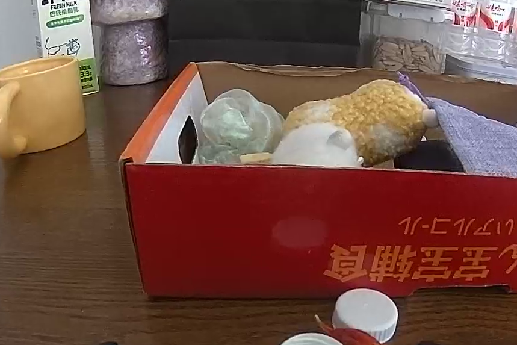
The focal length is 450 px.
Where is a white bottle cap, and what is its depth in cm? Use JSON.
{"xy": [363, 309], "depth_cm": 19.6}
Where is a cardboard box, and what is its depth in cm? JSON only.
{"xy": [236, 230], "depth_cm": 19.0}
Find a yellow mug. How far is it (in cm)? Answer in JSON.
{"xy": [35, 108], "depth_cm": 35.8}
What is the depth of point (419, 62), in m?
0.548
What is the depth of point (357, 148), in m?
0.280
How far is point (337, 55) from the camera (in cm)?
55.4
